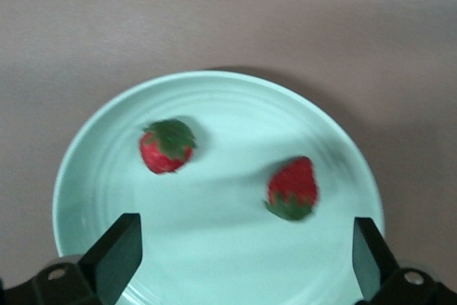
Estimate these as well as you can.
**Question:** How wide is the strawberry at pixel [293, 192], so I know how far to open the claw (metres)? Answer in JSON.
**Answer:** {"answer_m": 0.028}

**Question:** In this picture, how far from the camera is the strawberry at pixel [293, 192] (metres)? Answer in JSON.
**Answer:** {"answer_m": 0.203}

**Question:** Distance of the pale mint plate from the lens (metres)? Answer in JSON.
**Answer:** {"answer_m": 0.243}

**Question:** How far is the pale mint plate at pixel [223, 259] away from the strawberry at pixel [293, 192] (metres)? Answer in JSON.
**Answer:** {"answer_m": 0.082}

